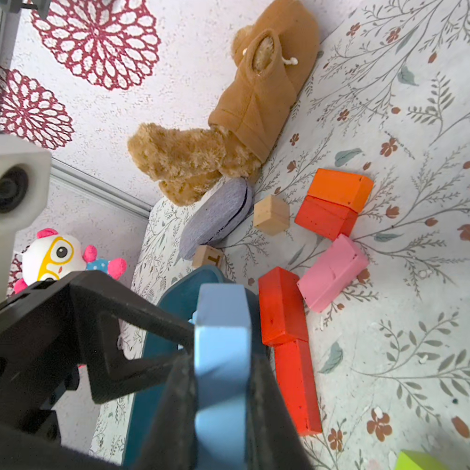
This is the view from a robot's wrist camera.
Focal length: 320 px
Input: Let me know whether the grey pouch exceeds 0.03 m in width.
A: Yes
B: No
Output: A
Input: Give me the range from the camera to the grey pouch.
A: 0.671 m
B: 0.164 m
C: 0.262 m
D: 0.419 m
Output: D
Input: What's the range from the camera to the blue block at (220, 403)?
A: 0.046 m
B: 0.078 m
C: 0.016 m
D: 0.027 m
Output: B
